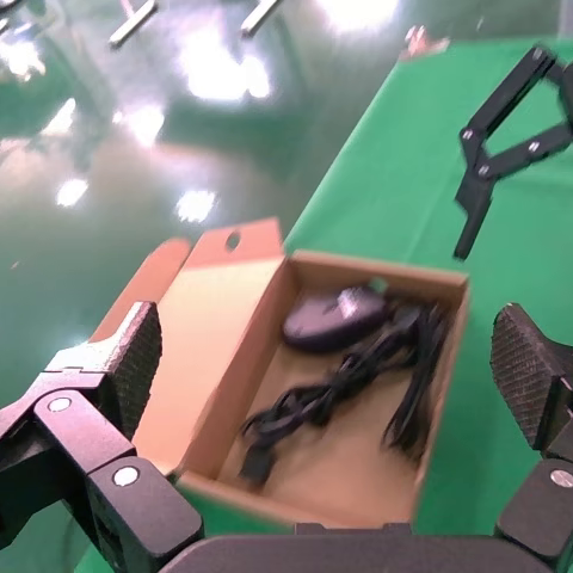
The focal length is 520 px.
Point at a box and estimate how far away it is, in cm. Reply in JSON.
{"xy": [225, 289], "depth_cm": 59.9}
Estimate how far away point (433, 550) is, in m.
0.07
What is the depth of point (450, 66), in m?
0.77
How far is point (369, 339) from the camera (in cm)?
51.0
